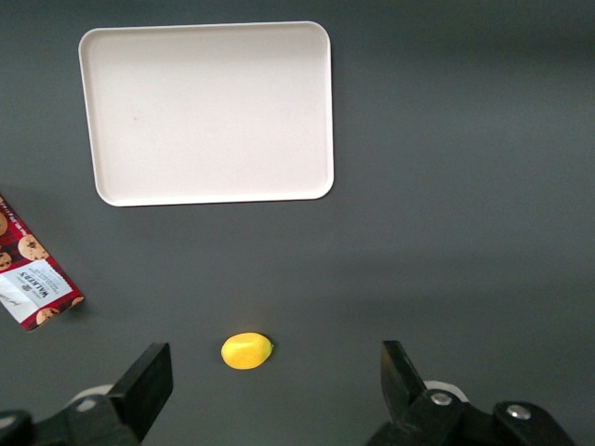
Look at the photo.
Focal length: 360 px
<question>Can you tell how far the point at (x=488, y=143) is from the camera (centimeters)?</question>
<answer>Its depth is about 57 cm.</answer>
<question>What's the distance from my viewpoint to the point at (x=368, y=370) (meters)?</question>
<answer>I'd say 0.64 m.</answer>
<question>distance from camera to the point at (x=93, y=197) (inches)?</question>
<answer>Estimated at 23 in.</answer>
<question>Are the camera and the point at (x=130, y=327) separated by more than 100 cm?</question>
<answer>No.</answer>
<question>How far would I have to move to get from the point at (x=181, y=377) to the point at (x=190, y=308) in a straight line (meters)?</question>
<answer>It comes to 0.13 m.</answer>
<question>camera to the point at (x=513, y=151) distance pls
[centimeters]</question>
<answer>Estimated at 57 cm.</answer>
